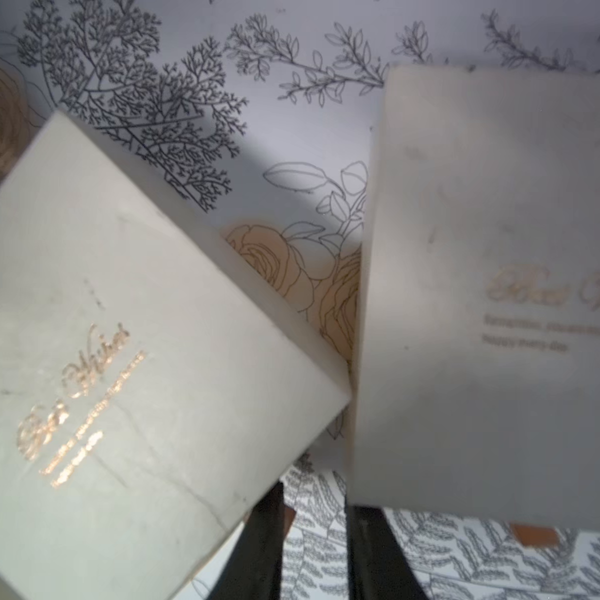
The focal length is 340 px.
Q1. Does the cream box at (98, 390) lie on the left-hand or right-hand side of the gripper?
A1. Confirmed: left.

Q2. What vertical offset, in the gripper frame, lies between the cream box at (98, 390) and the gripper's approach axis? Report lengths in centimeters.
A2. 3 cm up in the tool frame.

